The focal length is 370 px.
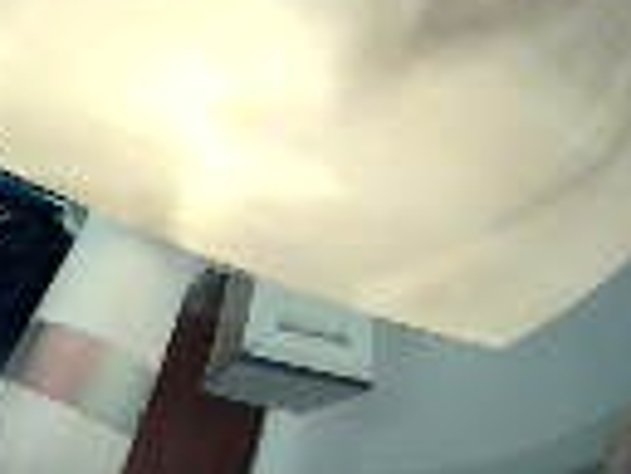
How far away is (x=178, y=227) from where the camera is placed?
233 mm

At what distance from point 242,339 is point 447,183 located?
90.7 cm

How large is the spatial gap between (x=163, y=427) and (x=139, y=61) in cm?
150.9

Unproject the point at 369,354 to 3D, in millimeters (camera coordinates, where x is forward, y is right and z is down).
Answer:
(1146, 168, 331)

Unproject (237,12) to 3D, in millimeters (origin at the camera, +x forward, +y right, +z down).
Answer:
(123, -23, -83)

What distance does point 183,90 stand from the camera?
149mm

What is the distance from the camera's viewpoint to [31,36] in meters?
0.115

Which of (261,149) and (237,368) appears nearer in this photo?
(261,149)

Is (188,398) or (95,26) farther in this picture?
(188,398)

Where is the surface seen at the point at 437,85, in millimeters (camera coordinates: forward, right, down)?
(157, 55, -57)

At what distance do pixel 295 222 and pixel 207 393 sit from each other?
144.4 cm

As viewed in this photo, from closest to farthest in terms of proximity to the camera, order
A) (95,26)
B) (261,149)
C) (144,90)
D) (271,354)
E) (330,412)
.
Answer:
(95,26) → (144,90) → (261,149) → (271,354) → (330,412)

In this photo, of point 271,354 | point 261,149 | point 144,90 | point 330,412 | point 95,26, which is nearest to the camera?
point 95,26

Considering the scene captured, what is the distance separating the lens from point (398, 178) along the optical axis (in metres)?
0.199

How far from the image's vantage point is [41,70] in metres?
0.131

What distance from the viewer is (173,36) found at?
5.02 inches

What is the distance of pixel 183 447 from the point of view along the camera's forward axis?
131.7 centimetres

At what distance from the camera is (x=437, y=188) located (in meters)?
0.205

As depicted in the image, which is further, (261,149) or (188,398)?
(188,398)

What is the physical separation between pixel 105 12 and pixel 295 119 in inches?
3.83

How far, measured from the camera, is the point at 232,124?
0.167m

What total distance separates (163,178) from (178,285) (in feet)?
0.323

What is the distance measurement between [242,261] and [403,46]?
0.172 metres
